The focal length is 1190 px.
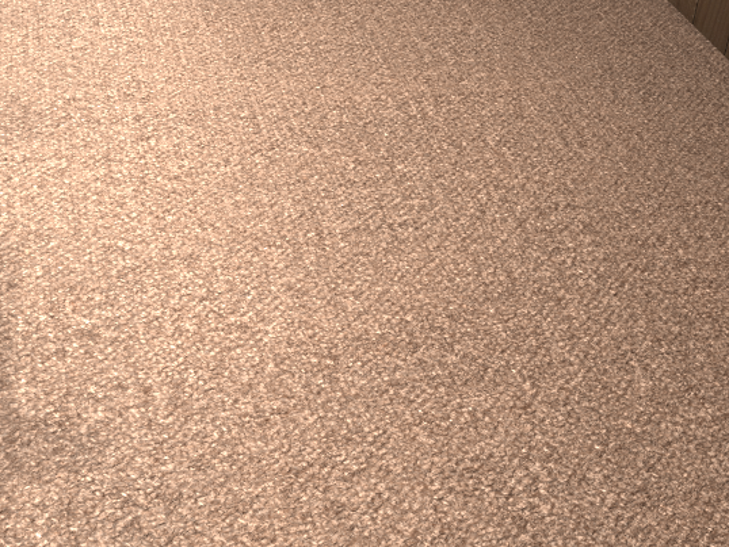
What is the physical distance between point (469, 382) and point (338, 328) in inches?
11.8

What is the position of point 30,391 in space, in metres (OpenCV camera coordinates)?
(-0.61, 0.21, 2.32)

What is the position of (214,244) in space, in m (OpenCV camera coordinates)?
(-0.33, -0.07, 2.69)

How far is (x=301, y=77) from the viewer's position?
10.8ft

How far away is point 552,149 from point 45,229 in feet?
4.15

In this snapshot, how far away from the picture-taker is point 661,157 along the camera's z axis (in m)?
3.09

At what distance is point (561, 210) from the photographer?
2875 millimetres

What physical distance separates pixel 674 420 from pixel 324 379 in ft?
2.25

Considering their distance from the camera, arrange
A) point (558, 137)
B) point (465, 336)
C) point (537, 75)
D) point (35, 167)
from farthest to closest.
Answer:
point (537, 75), point (558, 137), point (35, 167), point (465, 336)

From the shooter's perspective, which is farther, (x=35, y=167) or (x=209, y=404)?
(x=35, y=167)

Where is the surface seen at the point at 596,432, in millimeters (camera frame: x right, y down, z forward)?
(445, 302, 2313)

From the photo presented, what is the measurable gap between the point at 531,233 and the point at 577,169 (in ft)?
1.05

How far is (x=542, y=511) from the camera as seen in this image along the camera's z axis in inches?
85.2

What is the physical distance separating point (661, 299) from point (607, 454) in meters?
0.50

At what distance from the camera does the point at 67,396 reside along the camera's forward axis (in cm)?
232

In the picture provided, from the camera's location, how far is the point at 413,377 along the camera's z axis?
2.41 m

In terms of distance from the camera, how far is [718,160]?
310cm

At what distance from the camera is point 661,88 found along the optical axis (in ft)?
11.1

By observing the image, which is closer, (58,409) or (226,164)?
(58,409)

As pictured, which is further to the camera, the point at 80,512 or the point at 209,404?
the point at 209,404

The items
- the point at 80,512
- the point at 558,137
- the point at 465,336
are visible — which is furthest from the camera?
the point at 558,137

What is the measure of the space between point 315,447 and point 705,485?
719 mm

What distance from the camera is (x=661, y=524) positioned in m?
2.15
